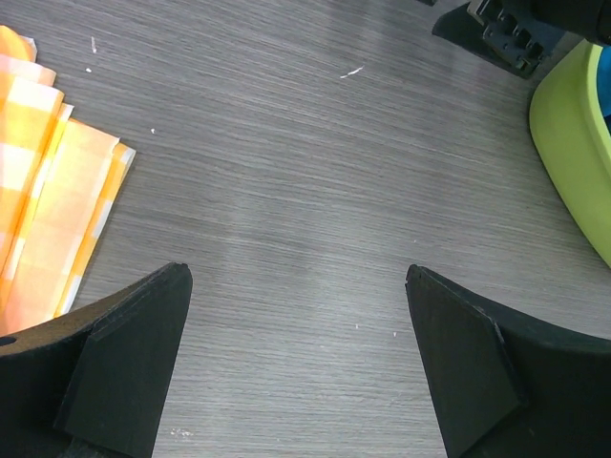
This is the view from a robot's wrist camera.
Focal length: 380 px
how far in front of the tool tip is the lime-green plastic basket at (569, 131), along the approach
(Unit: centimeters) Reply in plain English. Measured along the approach axis, the fingertips are short of the lime-green plastic basket at (569, 131) by 16.4 centimeters.
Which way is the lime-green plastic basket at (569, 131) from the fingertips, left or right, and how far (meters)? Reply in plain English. The lateral shift required before the jaws line up with the lime-green plastic basket at (569, 131) is 0.212 meters right.
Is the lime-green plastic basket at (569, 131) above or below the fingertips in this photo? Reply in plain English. In the photo, the lime-green plastic basket at (569, 131) is above the fingertips.
